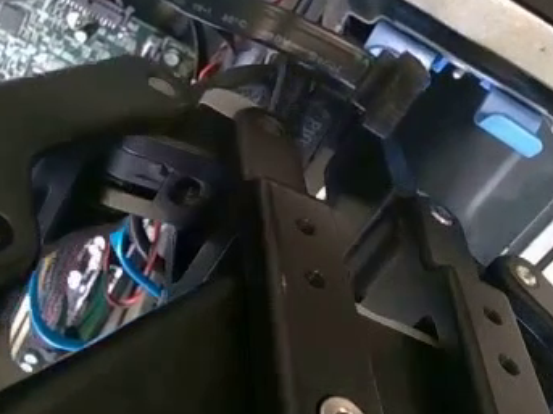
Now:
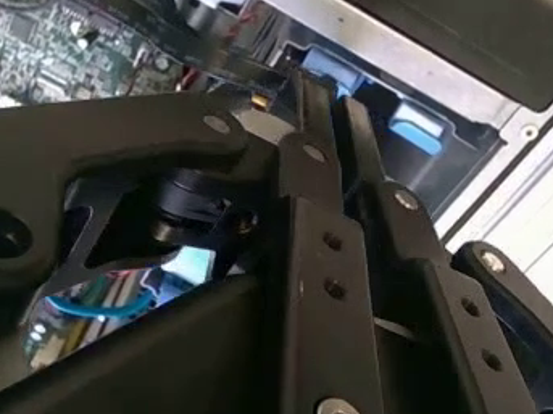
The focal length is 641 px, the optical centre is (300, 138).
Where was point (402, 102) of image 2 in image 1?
[489, 92]
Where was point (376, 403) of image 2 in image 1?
on the gripper
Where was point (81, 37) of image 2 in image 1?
[79, 30]
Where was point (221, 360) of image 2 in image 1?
on the gripper
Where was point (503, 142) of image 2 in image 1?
out of view
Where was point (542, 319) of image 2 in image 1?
on the gripper
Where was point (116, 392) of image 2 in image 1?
on the gripper
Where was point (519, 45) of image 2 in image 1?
out of view
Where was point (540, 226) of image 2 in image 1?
out of view
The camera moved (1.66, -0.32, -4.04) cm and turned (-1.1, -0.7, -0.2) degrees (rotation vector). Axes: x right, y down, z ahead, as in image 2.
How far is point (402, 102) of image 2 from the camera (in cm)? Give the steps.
Same point in image 1: (489, 92)
Lens distortion: small
With the camera's turn undone = (489, 92) rotated by (1.1, 0.7, 0.2) degrees = (498, 80)
Disparity in x = 498 - 402 = 96 px
Pixels from centre = 498 - 300 = 198 px
Depth = (focal length * move right - pixels from centre * move ahead) / disparity = (641 * 1.66 - 198 * (-4.04)) / 96 = (1064.06 - (-799.92)) / 96 = 1863.98 / 96 = 19.4 cm
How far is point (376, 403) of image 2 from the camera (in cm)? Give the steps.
Same point in image 1: it moves with the camera, so can't triangulate
Estimated depth ~ 7.0 cm
